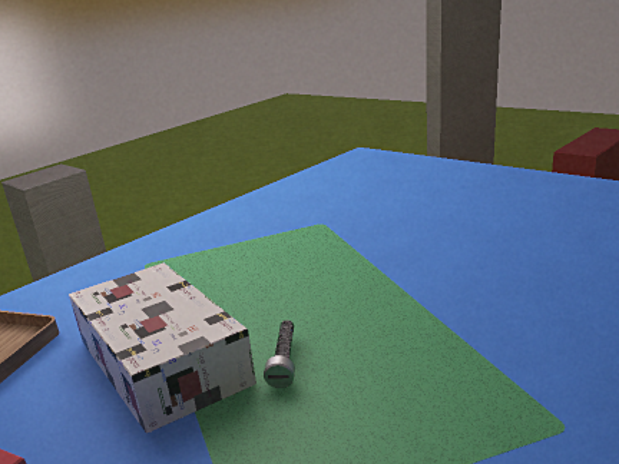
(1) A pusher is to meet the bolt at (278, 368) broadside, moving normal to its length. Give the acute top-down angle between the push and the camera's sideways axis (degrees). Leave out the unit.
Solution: 5
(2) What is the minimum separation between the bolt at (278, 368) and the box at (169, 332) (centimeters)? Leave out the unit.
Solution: 0.7
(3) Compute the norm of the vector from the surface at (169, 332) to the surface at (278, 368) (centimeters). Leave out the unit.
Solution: 8.4
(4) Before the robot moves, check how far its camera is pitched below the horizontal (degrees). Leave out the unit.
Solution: 22
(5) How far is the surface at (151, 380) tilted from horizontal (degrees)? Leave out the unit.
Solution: 90
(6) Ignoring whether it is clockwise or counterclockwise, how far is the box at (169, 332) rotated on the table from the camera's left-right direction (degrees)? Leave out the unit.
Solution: 55
